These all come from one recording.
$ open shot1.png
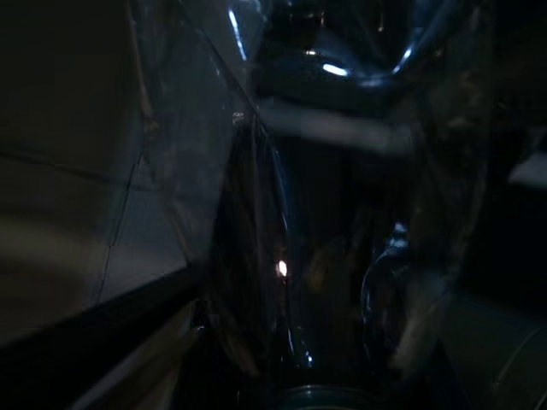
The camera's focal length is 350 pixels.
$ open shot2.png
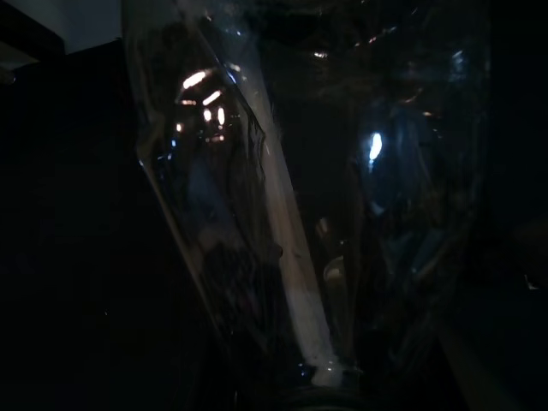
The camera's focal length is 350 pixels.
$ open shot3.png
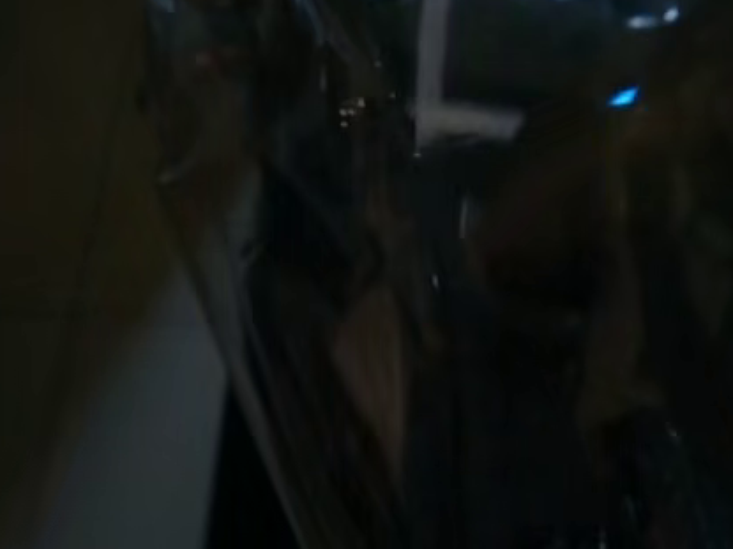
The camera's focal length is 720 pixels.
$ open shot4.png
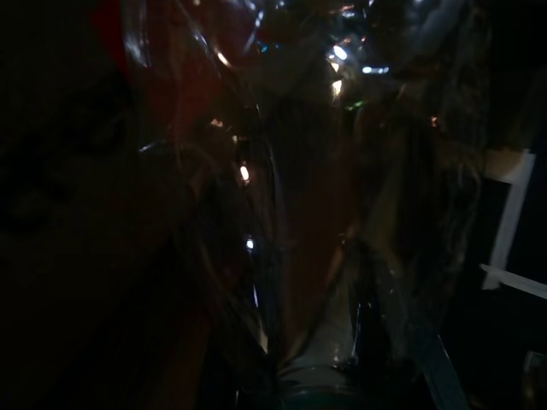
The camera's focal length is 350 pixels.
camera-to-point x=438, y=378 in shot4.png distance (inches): 3
